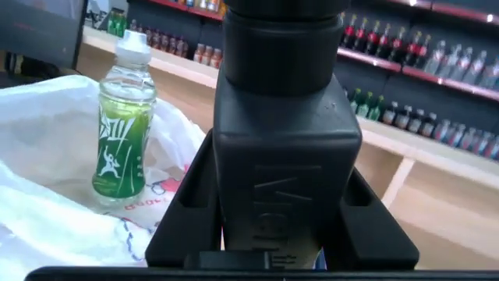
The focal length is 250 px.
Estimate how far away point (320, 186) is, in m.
0.068
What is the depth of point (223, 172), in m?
0.066
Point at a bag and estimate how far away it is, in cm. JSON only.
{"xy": [59, 231], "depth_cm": 25.2}
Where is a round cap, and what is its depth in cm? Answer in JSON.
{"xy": [132, 48], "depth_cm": 29.4}
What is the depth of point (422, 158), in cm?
40.5
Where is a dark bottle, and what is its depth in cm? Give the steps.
Pixel: (373, 37)
Edges: (369, 54), (377, 21)
Size in pixels = sqrt((377 - 369)^2 + (54 - 21)^2) = 34 px
Physical size: about 24.2 cm
Distance from the camera = focal length * physical size / size in pixels = 250 * 24.2 / 34 = 177.9 cm
